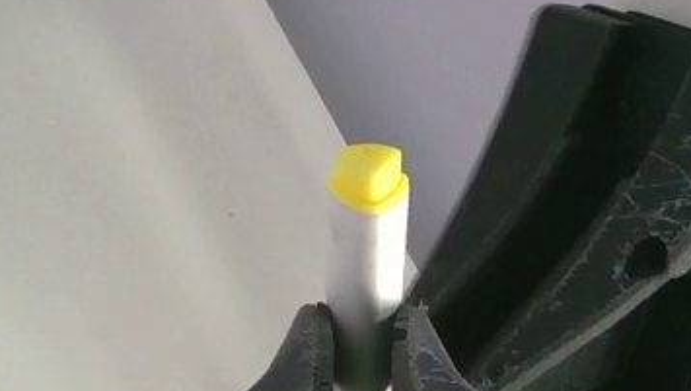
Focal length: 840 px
distance from camera to the surface at (224, 137): 62.8 centimetres
the surface at (468, 88) distance to camera: 72.6 centimetres
estimated depth of the surface at (115, 98): 56.6 centimetres
